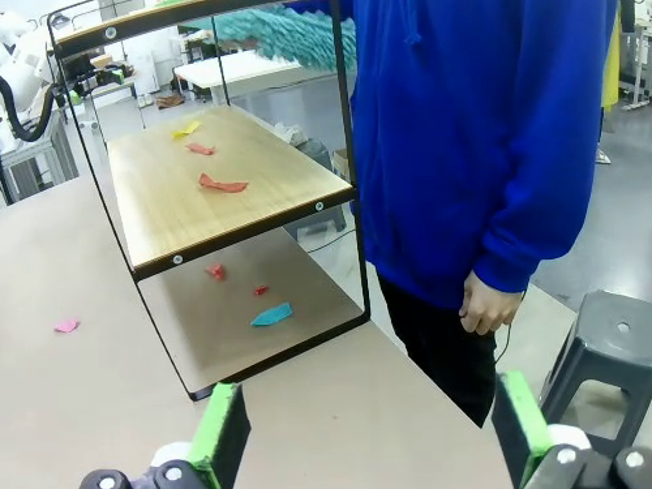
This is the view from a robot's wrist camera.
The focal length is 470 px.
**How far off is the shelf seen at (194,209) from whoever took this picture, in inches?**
16.6 inches

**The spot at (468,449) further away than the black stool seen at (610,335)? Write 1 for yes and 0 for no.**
0

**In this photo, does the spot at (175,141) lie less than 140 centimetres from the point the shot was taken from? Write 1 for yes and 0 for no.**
1

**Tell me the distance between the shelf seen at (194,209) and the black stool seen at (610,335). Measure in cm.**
102.2 centimetres

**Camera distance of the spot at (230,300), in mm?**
567 millimetres

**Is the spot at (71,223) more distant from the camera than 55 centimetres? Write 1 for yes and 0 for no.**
1

